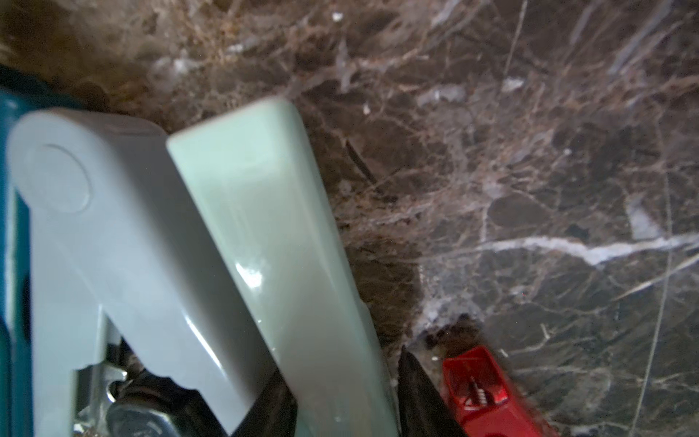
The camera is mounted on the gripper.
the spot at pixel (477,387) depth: 9.0 cm.
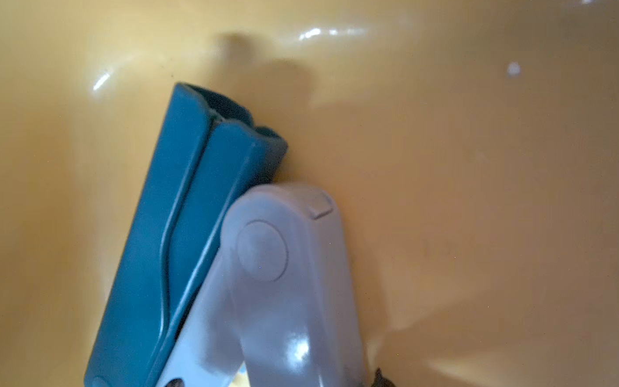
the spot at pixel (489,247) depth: 8.7 cm.
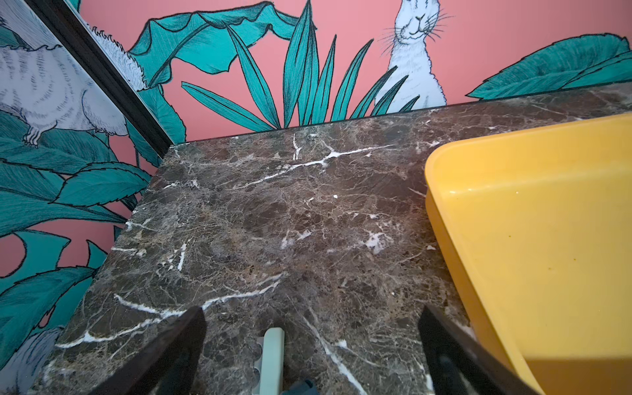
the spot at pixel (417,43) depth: 37.0 cm.
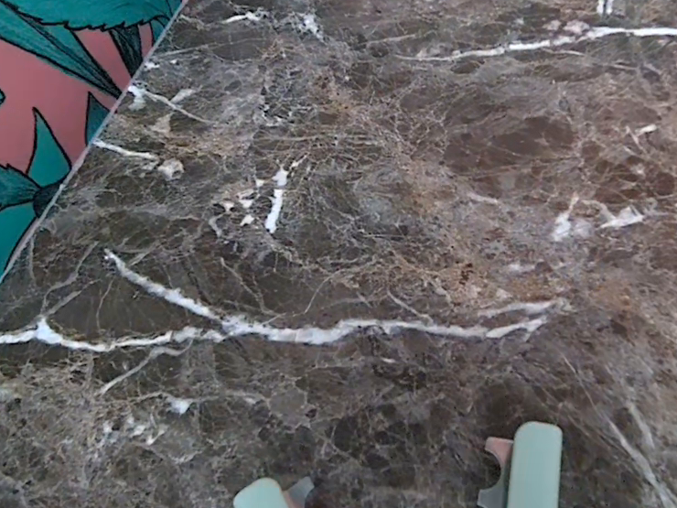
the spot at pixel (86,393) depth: 30.1 cm.
